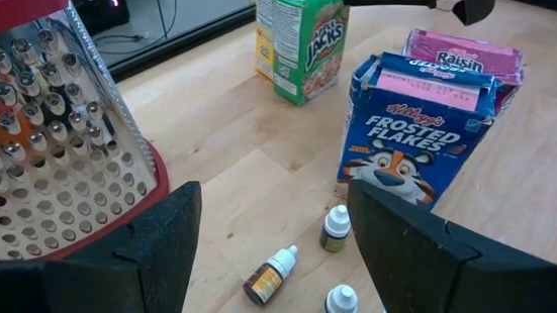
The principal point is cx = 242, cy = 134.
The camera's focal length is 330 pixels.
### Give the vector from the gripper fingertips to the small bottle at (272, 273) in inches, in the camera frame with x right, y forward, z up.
(0.4, 4.5, -3.0)

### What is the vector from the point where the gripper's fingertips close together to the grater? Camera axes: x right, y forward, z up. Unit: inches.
(-5.5, 3.9, 0.0)

